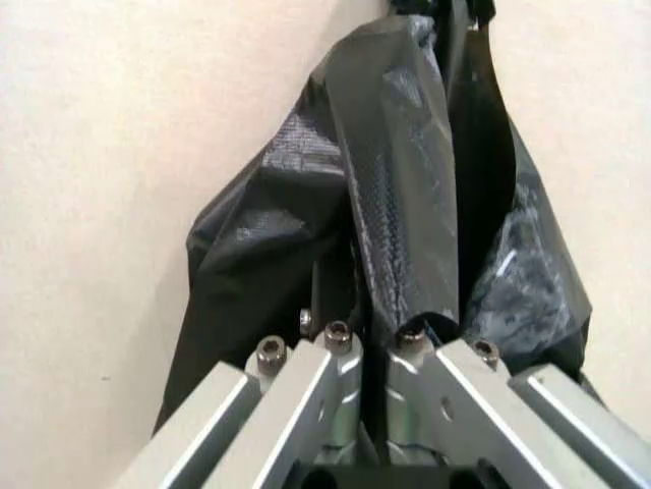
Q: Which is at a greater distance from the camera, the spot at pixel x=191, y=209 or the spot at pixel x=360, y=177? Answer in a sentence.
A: Between the spot at pixel x=191, y=209 and the spot at pixel x=360, y=177, the more distant from the lens is the spot at pixel x=191, y=209.
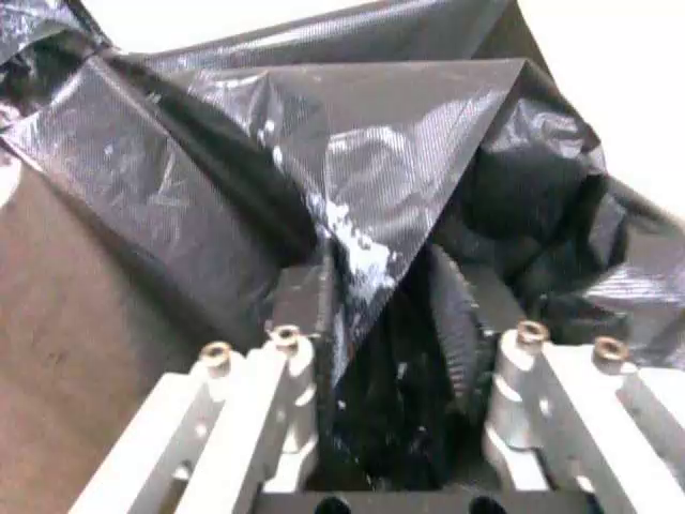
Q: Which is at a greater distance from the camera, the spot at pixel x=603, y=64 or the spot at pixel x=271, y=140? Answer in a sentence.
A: Between the spot at pixel x=603, y=64 and the spot at pixel x=271, y=140, the more distant from the lens is the spot at pixel x=603, y=64.
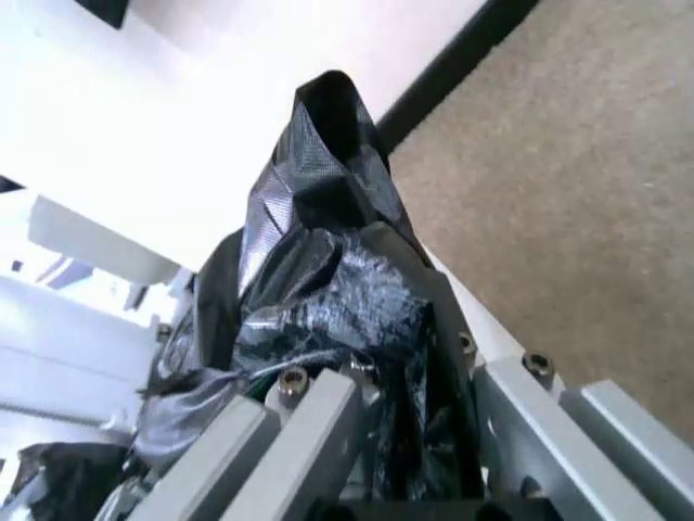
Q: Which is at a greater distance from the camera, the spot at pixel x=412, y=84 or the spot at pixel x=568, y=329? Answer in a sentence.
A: Between the spot at pixel x=412, y=84 and the spot at pixel x=568, y=329, the more distant from the lens is the spot at pixel x=412, y=84.
